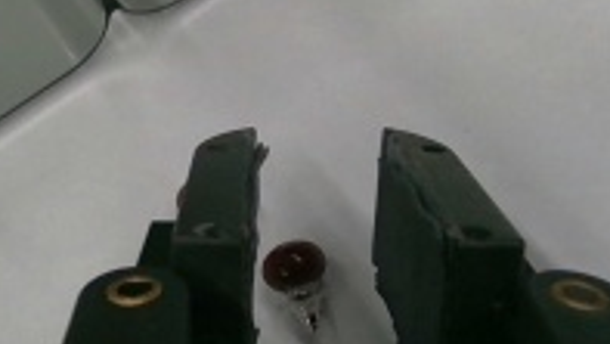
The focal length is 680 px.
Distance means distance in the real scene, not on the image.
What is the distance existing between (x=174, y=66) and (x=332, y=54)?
3.4 cm

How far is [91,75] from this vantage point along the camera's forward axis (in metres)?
0.14

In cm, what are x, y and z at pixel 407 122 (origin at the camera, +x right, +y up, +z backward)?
(2.0, 1.0, -13.6)

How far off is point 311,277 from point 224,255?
0.05 meters

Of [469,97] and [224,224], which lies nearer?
[224,224]

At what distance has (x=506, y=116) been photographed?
136 millimetres

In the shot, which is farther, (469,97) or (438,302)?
(469,97)

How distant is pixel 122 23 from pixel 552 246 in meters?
0.10

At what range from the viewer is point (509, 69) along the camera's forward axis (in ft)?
0.46

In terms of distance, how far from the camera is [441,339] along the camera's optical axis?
7.2cm

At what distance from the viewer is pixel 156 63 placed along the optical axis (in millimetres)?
142

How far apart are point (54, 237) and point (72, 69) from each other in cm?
3.7

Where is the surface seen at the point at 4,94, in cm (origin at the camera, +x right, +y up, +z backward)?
(-6.1, 1.6, -13.1)

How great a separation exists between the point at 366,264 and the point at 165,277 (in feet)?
0.20

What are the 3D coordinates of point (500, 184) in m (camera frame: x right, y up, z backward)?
(0.037, -0.002, -0.131)

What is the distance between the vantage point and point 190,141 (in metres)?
0.14

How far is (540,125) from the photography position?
0.14m

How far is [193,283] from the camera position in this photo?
7.2cm

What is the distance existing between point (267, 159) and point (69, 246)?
1.65 inches

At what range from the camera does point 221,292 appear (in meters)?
0.07

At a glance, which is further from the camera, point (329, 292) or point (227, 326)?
point (329, 292)
